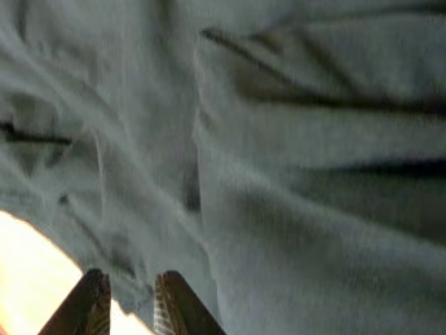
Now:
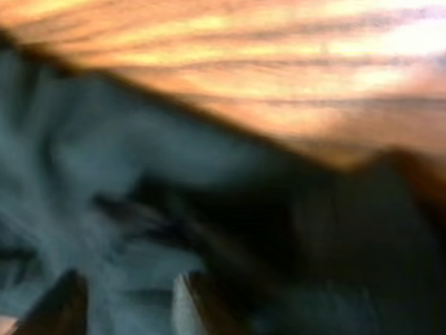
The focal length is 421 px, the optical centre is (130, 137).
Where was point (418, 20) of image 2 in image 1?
out of view
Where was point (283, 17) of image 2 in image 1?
out of view
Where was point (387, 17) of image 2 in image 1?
out of view
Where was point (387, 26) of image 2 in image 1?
out of view
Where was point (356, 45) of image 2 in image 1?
out of view
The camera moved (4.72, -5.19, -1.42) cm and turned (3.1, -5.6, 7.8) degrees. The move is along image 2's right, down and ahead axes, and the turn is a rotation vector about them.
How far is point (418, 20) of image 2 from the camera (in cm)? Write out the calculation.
Match in image 1: out of view, so can't triangulate
Depth by eye ≈ 7.3 cm
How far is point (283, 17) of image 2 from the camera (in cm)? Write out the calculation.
Match in image 1: out of view, so can't triangulate
Depth by eye ≈ 9.2 cm
